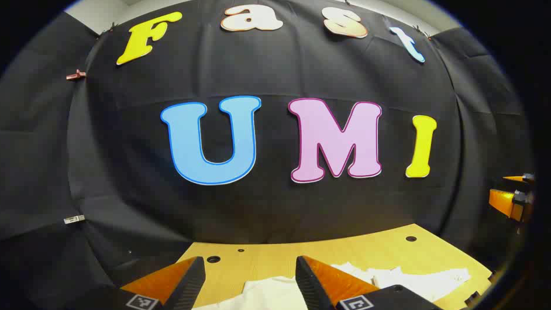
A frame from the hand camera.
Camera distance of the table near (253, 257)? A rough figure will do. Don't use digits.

sixty-three centimetres

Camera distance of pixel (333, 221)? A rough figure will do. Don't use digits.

sixty-nine centimetres

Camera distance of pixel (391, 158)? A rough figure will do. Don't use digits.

sixty-five centimetres

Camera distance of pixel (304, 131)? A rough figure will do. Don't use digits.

sixty-one centimetres

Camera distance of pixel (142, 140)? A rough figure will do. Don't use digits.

fifty-seven centimetres

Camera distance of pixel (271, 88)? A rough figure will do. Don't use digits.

fifty-nine centimetres

